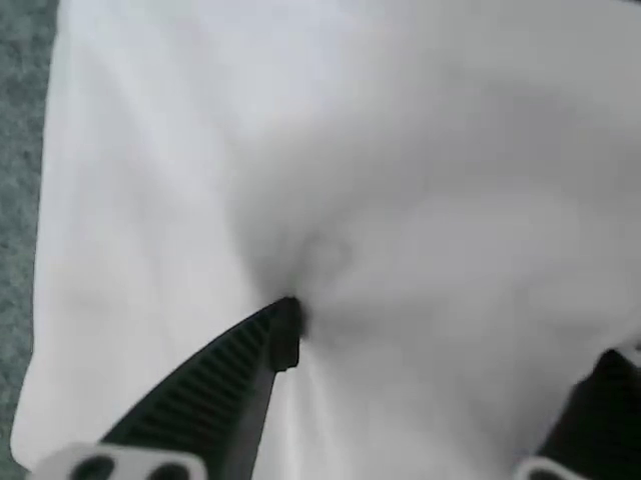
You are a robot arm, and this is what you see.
Point (x=505, y=444) is at a depth of 123 mm.
The range from the camera to point (x=606, y=78) is 98 mm.
Of the two, point (x=146, y=466) and the white shirt seen at (x=351, y=150), the one nearest the camera is point (x=146, y=466).
The estimated depth of point (x=591, y=293) from the camera is 109 mm.
From the viewpoint of this photo, point (x=343, y=36) is 112 mm away.
